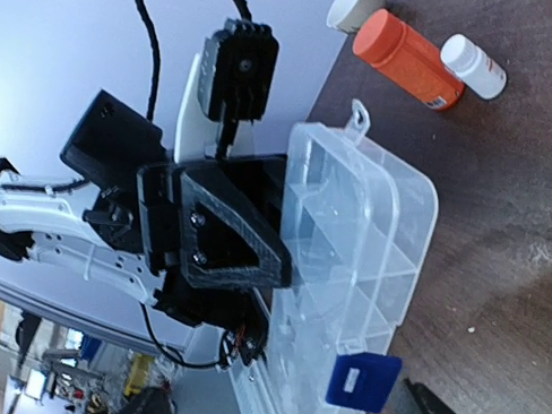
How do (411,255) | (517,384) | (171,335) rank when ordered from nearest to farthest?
(411,255), (517,384), (171,335)

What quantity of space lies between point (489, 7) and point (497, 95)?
126 mm

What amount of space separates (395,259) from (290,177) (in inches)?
2.37

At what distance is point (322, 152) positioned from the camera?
0.118 m

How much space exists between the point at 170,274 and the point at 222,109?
37.0cm

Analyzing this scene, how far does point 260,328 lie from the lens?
1.675 ft

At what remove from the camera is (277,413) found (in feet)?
1.311

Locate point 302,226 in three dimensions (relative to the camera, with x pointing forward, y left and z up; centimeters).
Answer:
(13.7, -1.0, -0.7)

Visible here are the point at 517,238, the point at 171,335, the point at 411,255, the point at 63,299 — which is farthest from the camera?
the point at 171,335

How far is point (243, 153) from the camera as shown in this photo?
0.763 feet

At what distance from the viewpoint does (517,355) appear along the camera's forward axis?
0.195m

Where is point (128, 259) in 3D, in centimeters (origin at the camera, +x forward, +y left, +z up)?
(49.1, 19.9, -7.1)

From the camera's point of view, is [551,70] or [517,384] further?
[551,70]

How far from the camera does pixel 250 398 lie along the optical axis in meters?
0.468

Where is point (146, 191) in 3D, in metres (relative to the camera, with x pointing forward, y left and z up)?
(0.203, 0.071, 0.008)

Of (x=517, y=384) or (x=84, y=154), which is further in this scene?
(x=84, y=154)

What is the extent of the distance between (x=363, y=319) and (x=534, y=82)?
27.3 centimetres

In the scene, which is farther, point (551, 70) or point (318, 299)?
point (551, 70)

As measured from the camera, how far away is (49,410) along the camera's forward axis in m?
3.207

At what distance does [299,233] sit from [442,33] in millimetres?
381

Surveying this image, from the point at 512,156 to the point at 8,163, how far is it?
1.778 feet

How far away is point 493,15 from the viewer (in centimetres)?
31.8

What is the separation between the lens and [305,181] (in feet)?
0.437
